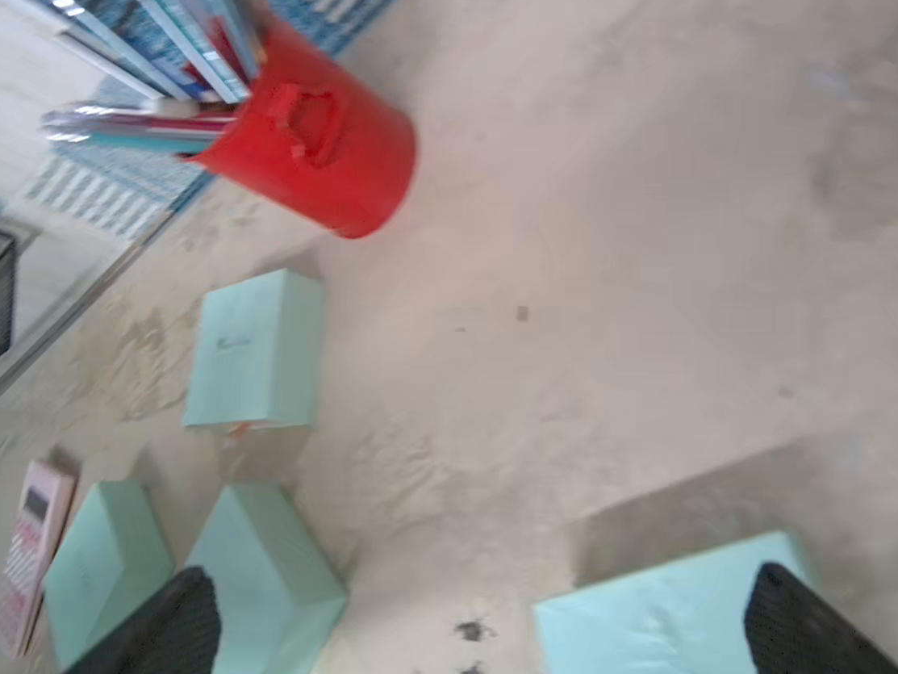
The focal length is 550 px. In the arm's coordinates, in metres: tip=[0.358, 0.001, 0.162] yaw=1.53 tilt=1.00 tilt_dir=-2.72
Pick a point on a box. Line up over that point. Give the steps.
Box: pixel (264, 317)
Where the gripper would land: (683, 573)
Error right in the image ≈ -0.250 m
Error up in the image ≈ 0.134 m
Image right, in the arm's axes = (cos(yaw), sin(yaw)) = (cos(1.53), sin(1.53)) = (0.041, 0.999)
Image up, in the arm's axes = (-sin(yaw), cos(yaw)) = (-0.999, 0.041)
Move = error right × image right + error up × image up = -0.250 × (0.041, 0.999) + 0.134 × (-0.999, 0.041) = (-0.144, -0.244) m
Target = tip + move = (0.358, 0.001) + (-0.144, -0.244) = (0.214, -0.243) m
Distance to move = √((-0.144)² + (-0.244)²) = 0.283 m
Already lined up (within 0.02 m)? 0.283 ≥ 0.02, so no
